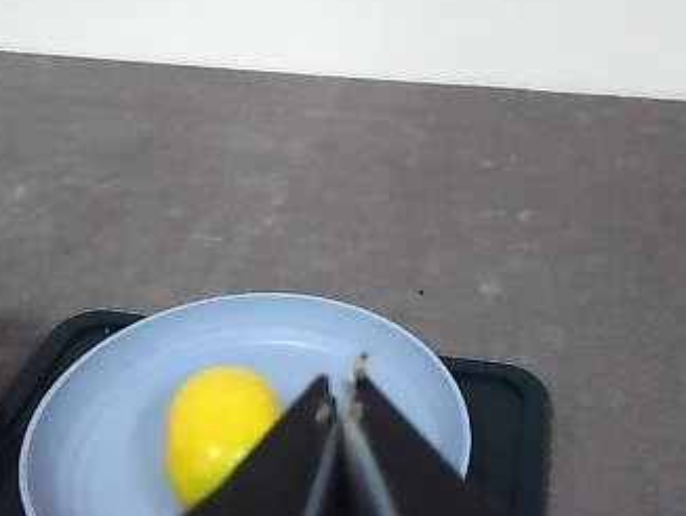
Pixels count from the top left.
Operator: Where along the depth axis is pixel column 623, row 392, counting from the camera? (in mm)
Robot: The z-distance from the camera to pixel column 623, row 392 is 493 mm.
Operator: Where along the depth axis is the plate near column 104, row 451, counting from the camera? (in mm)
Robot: The z-distance from the camera to the plate near column 104, row 451 is 445 mm.
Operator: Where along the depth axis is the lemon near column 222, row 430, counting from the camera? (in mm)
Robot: The z-distance from the camera to the lemon near column 222, row 430 is 392 mm.
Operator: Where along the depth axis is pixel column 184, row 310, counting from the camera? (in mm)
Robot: The z-distance from the camera to pixel column 184, row 310 is 503 mm.
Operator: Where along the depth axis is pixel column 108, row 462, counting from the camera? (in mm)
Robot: The z-distance from the camera to pixel column 108, row 462 is 442 mm.
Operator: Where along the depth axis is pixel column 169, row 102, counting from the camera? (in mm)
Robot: The z-distance from the camera to pixel column 169, row 102 is 776 mm.
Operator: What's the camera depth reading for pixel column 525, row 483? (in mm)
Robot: The distance between the camera and pixel column 525, row 483 comes out to 438 mm.
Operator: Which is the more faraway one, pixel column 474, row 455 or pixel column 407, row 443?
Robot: Ranking pixel column 474, row 455 and pixel column 407, row 443 by depth, the farther comes out as pixel column 474, row 455.
